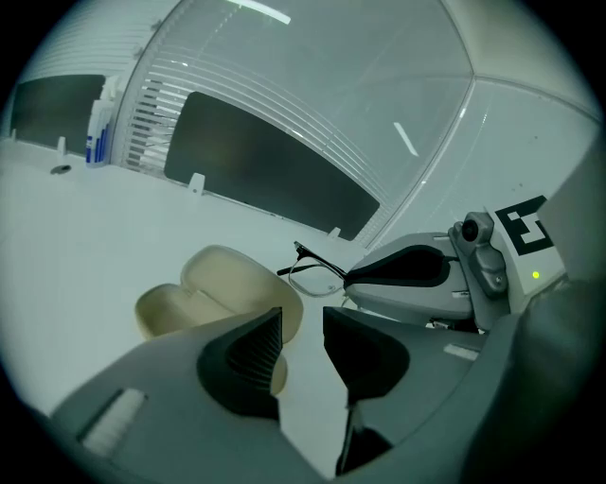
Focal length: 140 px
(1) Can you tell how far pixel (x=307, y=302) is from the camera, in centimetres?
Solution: 25 centimetres
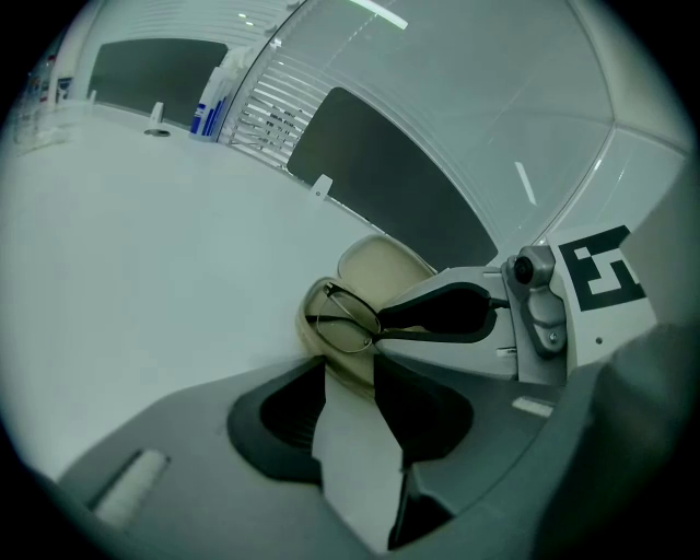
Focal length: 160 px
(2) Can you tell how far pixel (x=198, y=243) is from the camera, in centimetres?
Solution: 12 centimetres
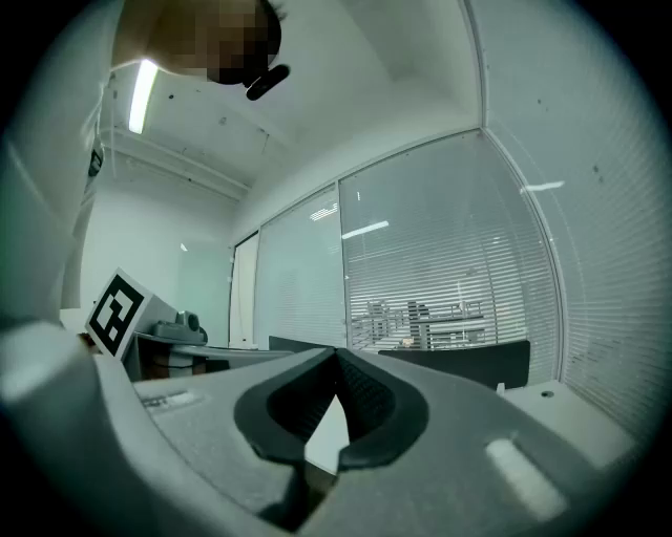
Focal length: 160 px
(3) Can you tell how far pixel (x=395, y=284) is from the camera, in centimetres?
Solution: 93 centimetres
